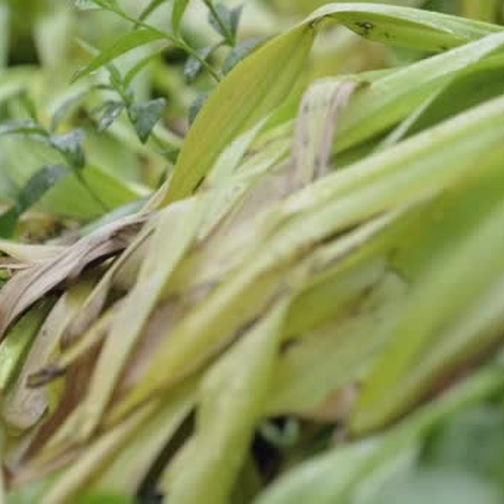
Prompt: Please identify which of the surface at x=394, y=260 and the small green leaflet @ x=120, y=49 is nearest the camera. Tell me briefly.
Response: That would be the surface at x=394, y=260.

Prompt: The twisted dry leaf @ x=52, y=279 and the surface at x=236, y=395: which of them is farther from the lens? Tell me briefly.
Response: The more distant is the twisted dry leaf @ x=52, y=279.

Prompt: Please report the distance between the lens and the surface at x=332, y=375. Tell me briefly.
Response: That's 594 millimeters.

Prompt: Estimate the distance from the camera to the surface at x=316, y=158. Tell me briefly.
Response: Around 649 millimeters.

